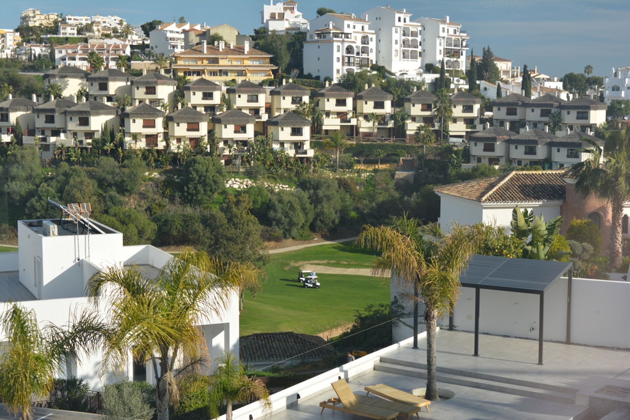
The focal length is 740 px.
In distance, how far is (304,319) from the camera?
39.6m

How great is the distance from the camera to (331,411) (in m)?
15.6

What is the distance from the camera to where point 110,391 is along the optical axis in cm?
1667

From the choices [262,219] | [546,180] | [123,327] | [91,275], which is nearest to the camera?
[123,327]

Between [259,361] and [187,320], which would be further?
[259,361]

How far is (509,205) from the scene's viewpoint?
1400 inches

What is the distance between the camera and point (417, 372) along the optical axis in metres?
18.0

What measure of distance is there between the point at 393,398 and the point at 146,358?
5.19 meters

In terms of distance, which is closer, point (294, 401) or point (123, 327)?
point (123, 327)

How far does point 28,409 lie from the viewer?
14.5 metres

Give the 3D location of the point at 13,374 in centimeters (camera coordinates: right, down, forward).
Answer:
(-578, 316, 1412)

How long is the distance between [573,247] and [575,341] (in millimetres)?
13706

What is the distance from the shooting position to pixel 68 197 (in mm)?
62375

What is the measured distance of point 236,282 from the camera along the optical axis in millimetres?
14469

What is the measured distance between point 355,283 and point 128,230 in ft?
61.6

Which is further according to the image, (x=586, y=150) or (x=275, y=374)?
(x=586, y=150)

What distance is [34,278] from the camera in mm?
26484

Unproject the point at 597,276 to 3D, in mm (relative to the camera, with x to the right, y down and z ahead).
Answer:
(11134, 2633, 29078)

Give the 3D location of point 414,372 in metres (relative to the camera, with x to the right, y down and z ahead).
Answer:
(2.42, 3.97, 17.97)

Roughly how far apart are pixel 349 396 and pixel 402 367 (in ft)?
10.7

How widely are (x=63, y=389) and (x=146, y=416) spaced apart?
4.45 meters

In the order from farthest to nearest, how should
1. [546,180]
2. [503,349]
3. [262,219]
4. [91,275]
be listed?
1. [262,219]
2. [546,180]
3. [91,275]
4. [503,349]

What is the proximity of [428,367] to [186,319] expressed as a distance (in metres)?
5.66
